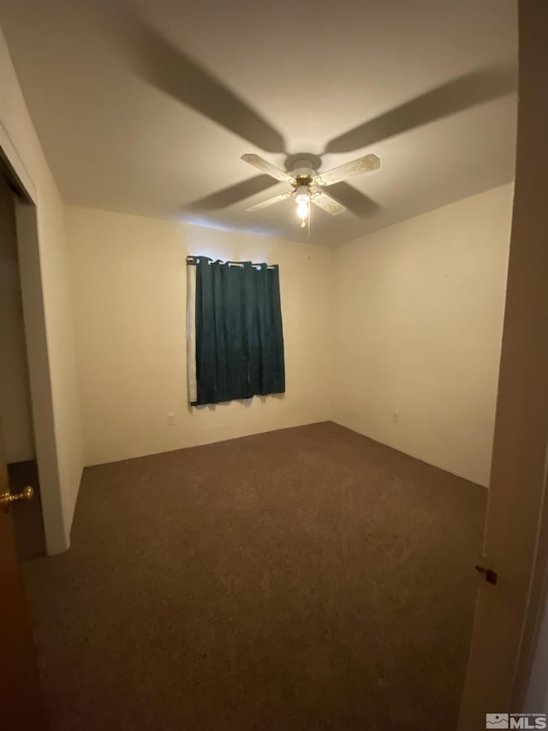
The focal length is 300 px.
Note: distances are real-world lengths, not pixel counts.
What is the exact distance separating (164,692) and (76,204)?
133 inches

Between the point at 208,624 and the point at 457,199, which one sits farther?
the point at 457,199

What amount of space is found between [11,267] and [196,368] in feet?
6.07

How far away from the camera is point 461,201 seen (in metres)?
2.57

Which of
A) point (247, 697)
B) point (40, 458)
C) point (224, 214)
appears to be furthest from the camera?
point (224, 214)

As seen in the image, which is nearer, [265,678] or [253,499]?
[265,678]

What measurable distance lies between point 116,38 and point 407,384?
126 inches

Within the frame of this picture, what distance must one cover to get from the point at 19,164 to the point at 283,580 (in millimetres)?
2397

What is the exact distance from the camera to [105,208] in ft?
9.06

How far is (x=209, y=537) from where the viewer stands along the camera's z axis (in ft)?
6.35

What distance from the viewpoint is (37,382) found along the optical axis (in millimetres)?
1637

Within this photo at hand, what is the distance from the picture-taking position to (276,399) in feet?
12.6

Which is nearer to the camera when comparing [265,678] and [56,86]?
[265,678]

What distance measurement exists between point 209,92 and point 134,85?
34 centimetres

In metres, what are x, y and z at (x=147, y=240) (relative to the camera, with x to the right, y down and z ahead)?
(-1.28, -1.27, 3.00)

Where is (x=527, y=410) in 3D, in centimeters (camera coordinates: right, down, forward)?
(44, 8, 51)

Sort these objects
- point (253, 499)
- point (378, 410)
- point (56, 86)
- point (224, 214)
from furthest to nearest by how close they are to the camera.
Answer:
point (378, 410) > point (224, 214) > point (253, 499) > point (56, 86)

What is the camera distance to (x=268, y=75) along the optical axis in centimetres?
132

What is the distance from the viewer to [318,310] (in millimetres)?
4008

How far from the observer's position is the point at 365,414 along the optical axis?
368 centimetres

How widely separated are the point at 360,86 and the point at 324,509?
253cm

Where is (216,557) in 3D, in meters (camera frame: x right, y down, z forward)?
(-0.35, 1.15, 1.77)

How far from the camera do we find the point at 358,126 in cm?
164
